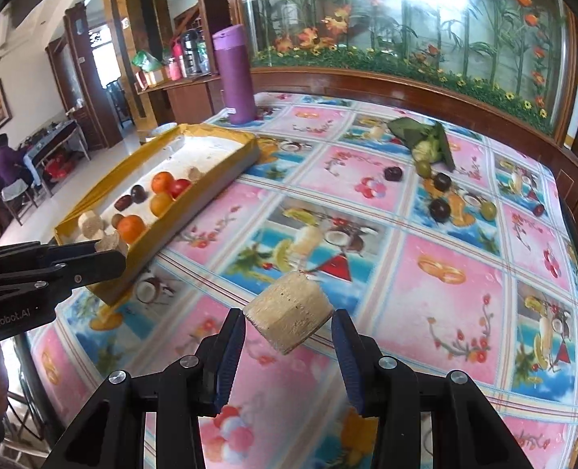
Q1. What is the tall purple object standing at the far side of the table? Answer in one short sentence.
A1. It looks like a purple bottle or tumbler.

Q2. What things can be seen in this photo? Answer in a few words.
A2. Gripper fingers, a pale chunk, a yellow-edged box, small round items, a purple bottle, a patterned tablecloth, a decorated window.

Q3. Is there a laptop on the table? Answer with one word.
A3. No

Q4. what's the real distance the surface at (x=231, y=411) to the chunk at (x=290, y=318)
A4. 95mm

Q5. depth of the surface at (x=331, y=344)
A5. 171mm

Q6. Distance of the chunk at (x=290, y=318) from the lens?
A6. 114mm

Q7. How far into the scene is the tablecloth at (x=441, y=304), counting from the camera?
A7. 182mm

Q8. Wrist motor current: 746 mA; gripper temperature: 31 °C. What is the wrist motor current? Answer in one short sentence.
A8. The wrist motor current is 746 mA.

